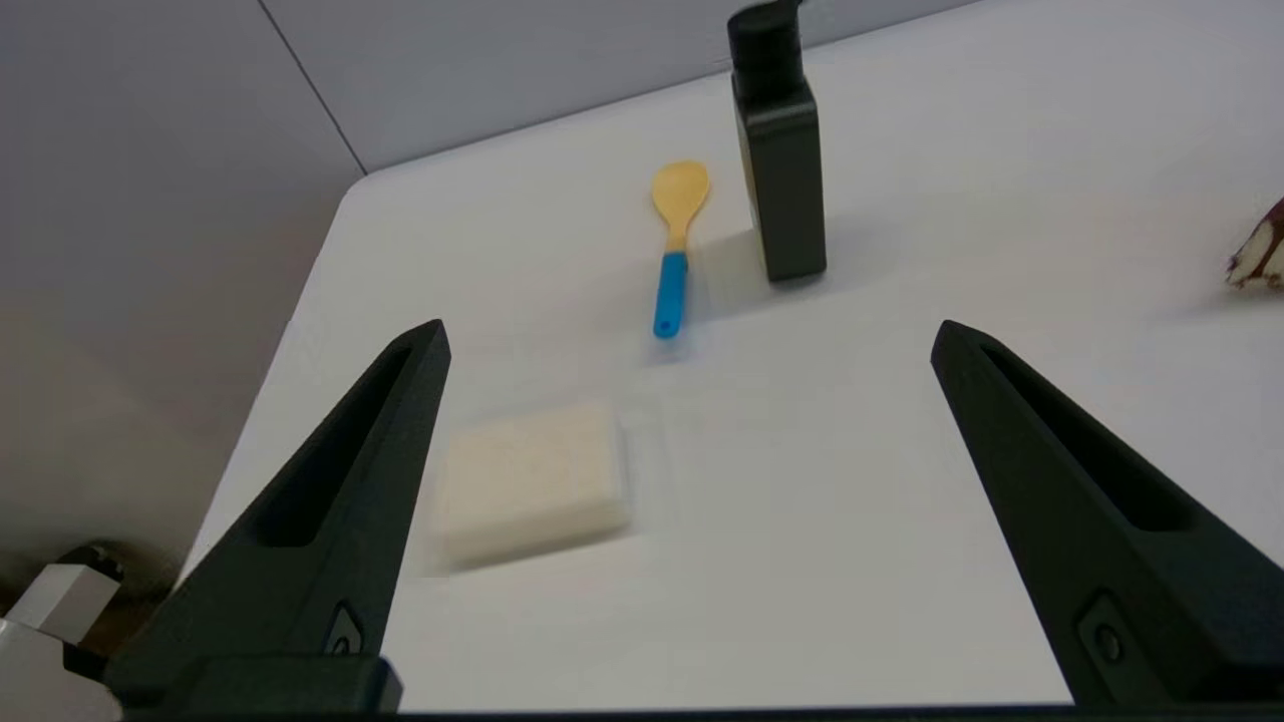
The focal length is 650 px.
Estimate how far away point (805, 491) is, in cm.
27.7
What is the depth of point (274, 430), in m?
0.390
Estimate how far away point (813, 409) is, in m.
0.305
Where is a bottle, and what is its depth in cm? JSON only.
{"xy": [777, 118], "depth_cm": 29.9}
